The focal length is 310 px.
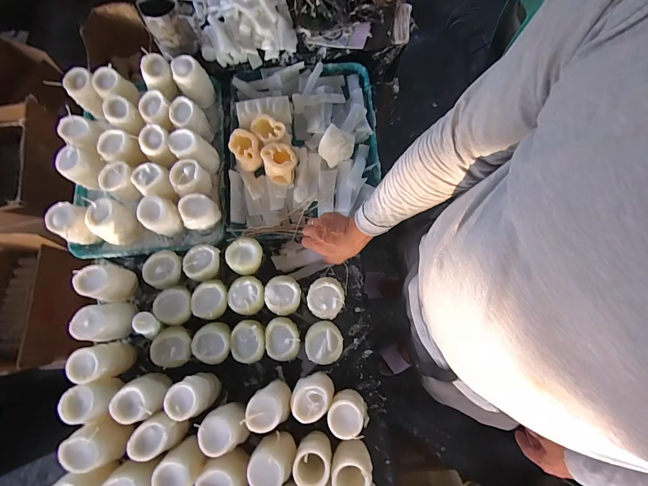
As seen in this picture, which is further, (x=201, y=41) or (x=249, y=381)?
(x=201, y=41)

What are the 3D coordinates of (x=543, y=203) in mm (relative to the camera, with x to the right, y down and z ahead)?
(149, -27, 211)

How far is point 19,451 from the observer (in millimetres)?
992

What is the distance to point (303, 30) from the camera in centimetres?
73.5

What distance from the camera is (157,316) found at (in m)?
0.602

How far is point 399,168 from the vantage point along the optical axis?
1.533 feet

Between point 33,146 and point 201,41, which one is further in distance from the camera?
point 33,146

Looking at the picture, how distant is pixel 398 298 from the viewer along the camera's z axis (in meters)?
1.326

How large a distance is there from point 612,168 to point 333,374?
0.560 metres

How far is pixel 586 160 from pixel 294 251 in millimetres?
532

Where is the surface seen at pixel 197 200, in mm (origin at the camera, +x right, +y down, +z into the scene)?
(-252, -84, 621)

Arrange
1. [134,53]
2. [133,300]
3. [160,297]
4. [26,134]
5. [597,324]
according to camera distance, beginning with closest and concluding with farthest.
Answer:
[597,324], [160,297], [133,300], [26,134], [134,53]

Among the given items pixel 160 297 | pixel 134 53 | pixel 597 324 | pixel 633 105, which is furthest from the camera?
pixel 134 53

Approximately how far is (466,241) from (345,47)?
24.88 inches

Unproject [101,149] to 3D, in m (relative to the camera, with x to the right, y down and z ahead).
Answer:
(-0.461, -0.194, 0.644)

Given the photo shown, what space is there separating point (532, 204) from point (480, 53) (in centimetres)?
165.0

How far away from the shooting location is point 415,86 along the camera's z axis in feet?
5.065

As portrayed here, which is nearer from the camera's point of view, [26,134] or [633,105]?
[633,105]

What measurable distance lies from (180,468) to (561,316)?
588 millimetres

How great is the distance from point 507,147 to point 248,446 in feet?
2.149

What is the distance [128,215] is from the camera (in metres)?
0.644

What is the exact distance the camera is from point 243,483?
519 millimetres

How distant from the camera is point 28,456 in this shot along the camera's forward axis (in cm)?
101.5
